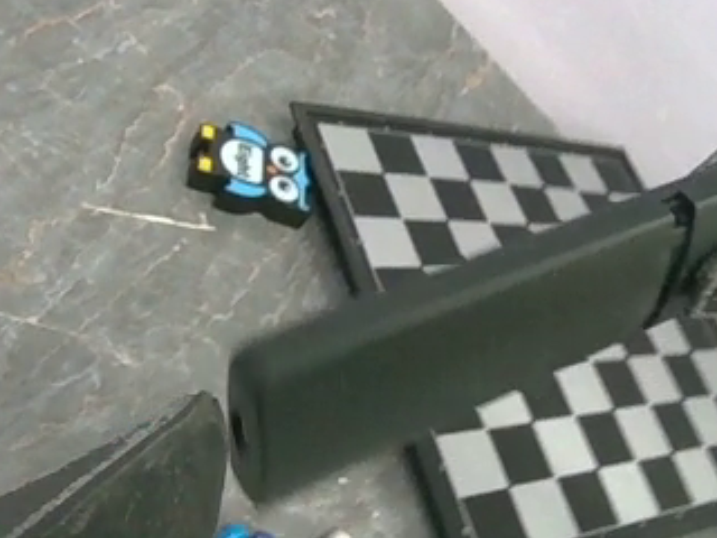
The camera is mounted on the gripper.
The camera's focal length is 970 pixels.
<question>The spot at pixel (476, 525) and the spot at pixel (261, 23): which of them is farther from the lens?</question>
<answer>Of the spot at pixel (476, 525) and the spot at pixel (261, 23), the more distant from the viewpoint is the spot at pixel (261, 23).</answer>
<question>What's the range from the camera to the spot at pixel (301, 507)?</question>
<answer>The depth of the spot at pixel (301, 507) is 48.0 centimetres.</answer>
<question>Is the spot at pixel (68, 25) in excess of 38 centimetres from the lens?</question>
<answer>yes</answer>
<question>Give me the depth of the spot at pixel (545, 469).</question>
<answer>The spot at pixel (545, 469) is at a depth of 53.9 centimetres.</answer>
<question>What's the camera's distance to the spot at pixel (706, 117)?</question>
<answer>The spot at pixel (706, 117) sits 74.6 centimetres from the camera.</answer>
